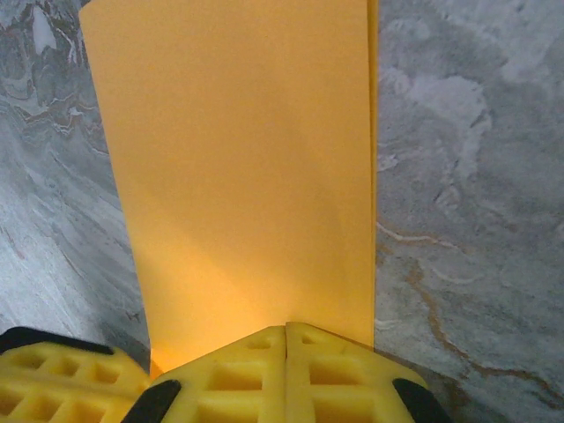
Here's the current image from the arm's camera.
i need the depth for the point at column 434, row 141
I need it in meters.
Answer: Approximately 0.061 meters.
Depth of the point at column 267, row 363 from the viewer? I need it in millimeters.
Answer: About 70 millimeters.
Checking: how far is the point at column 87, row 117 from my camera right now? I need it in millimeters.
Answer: Around 137 millimeters.
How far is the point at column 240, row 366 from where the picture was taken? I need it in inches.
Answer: That's 2.8 inches.
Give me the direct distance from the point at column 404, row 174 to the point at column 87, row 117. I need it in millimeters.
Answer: About 128 millimeters, straight-line.
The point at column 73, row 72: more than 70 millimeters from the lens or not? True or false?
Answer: true
